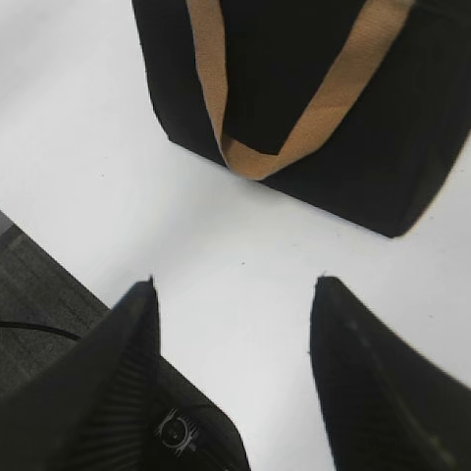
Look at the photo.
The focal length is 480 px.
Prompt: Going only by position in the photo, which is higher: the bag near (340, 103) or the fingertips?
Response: the bag near (340, 103)

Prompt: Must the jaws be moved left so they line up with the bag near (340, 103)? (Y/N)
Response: N

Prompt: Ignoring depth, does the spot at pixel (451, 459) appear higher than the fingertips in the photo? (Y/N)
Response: N

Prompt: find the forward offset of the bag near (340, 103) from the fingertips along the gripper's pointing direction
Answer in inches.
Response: about 7.9in

